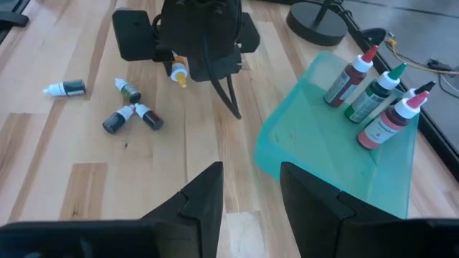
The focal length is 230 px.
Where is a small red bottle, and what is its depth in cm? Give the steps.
Location: (351, 77)
Edge pixels: (328, 103), (377, 46)
Apparent span = √((377 − 328)² + (103 − 46)²) = 75 px
True span ≈ 11.8 cm
Depth = focal length × true span / apparent span = 230 × 11.8 / 75 = 36.2 cm
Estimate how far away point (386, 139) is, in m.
0.364
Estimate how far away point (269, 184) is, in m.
0.314
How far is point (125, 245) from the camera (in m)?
0.036
